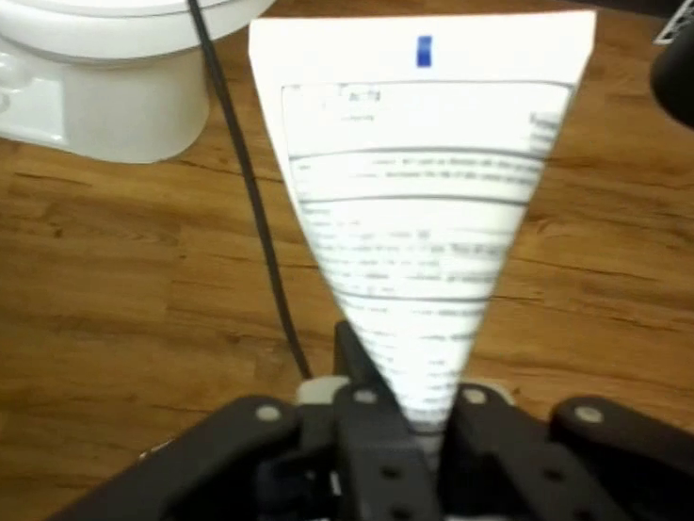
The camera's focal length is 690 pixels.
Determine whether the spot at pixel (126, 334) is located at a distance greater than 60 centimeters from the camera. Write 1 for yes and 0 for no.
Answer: 1
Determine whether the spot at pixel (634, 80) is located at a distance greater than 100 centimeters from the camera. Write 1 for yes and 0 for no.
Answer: 1
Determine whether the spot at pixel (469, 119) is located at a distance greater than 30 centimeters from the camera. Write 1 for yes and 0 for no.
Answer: 0
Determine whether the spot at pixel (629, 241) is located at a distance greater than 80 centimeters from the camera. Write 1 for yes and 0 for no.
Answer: 1
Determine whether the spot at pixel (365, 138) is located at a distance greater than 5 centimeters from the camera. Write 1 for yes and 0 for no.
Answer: 1
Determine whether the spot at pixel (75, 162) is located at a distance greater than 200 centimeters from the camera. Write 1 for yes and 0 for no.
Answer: 0
